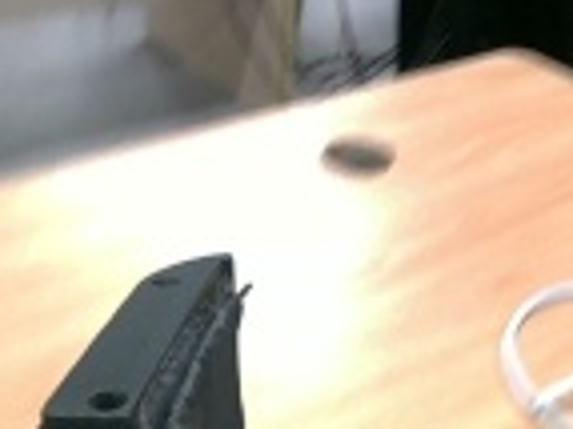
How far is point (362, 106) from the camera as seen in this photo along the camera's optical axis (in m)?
0.654

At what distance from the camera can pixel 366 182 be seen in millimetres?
557

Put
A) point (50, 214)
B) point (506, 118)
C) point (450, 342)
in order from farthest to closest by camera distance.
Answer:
point (506, 118) > point (50, 214) > point (450, 342)

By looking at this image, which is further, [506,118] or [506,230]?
[506,118]

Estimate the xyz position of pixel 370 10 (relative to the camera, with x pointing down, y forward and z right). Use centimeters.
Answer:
(-47.7, 205.7, 20.3)

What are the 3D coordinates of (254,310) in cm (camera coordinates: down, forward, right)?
(4.9, 44.2, -1.5)

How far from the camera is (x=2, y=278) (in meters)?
0.460

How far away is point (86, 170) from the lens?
0.556m

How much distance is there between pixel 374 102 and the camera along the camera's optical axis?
66.0 cm

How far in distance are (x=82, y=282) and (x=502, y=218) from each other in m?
0.249

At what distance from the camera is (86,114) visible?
1852mm

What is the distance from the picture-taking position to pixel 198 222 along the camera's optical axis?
511 millimetres

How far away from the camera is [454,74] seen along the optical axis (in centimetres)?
71.3

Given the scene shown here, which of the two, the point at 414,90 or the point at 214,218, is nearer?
the point at 214,218

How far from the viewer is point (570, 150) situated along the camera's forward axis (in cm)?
60.9

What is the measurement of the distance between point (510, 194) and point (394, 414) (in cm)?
22.0

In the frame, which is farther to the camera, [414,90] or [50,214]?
[414,90]

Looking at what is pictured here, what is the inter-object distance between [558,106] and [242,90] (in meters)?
1.273

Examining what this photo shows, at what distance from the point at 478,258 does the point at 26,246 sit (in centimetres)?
25.0

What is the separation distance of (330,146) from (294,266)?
0.144m

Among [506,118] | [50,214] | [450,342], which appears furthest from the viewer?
[506,118]

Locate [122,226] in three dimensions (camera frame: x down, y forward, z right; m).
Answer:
(0.008, 0.505, -0.091)

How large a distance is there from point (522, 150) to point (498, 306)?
7.36 inches
